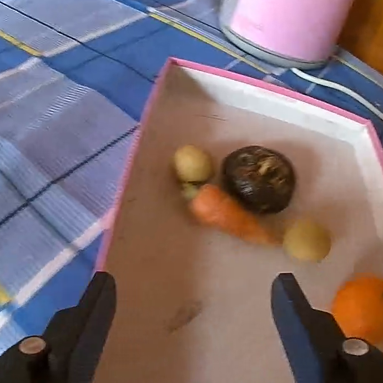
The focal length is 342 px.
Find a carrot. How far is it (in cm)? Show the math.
Location: (228, 217)
Edge pixels: (196, 193), (256, 243)
Span in pixels = sqrt((256 - 196)^2 + (243 - 193)^2) = 78 px
True span: about 4.5 cm
Depth = focal length * true span / span in pixels = 342 * 4.5 / 78 = 19.7 cm
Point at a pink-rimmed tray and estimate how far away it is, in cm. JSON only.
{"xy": [343, 209], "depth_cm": 23.1}
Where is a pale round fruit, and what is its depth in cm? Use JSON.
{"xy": [307, 240], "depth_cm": 18.6}
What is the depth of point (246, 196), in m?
0.198
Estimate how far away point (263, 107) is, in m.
0.273
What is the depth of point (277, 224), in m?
0.207
